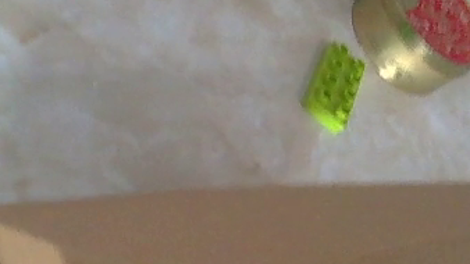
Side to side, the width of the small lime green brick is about 32 mm.
